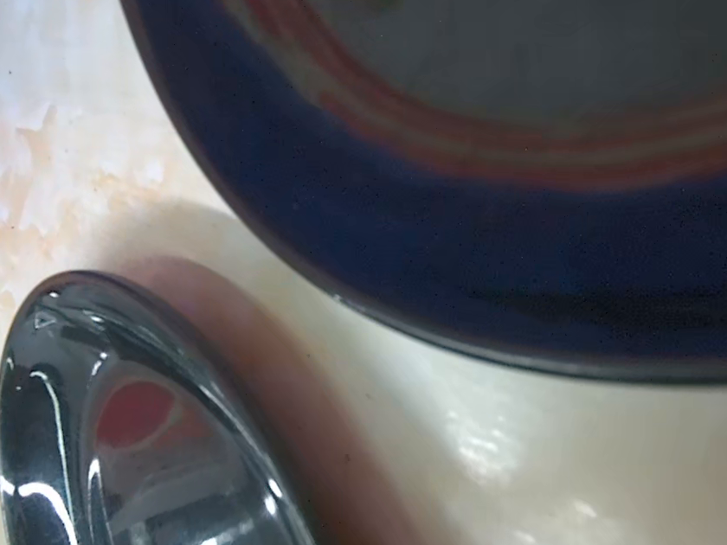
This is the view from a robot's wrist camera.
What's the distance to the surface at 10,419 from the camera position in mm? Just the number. 158
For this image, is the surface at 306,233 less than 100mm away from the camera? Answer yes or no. Yes
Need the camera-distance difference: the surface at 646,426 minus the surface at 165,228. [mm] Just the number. -59
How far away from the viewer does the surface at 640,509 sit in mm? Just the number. 70
